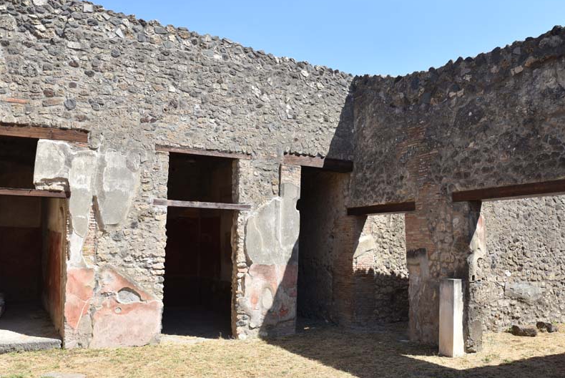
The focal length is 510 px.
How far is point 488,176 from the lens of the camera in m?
7.34

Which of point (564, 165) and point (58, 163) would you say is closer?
point (564, 165)

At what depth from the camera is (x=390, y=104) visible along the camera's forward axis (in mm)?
9419

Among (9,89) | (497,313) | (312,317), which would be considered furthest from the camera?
(312,317)

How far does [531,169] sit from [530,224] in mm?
3954

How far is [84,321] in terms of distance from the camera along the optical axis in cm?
777

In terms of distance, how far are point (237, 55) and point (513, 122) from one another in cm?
488

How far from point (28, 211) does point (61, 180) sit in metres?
4.78

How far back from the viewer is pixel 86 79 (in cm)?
806

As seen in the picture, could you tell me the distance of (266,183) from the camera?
30.7 ft

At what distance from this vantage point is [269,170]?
942cm

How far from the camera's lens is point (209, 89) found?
29.5ft

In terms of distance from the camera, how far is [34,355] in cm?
727

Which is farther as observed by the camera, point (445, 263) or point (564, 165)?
point (445, 263)

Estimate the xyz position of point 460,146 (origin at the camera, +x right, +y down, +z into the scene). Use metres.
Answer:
(2.77, -0.66, 7.85)

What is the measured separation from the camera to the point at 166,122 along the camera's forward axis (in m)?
8.59

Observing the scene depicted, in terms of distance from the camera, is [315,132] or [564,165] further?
[315,132]

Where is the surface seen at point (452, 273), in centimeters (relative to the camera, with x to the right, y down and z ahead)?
(267, 133, 790)

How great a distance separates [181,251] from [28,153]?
13.9 feet

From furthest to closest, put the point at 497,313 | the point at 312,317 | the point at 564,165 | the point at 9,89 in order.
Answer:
1. the point at 312,317
2. the point at 497,313
3. the point at 9,89
4. the point at 564,165

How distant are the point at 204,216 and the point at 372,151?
5.10 meters

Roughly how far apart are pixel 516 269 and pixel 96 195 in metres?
7.84

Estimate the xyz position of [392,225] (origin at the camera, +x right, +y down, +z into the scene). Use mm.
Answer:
(2415, 805, 11037)
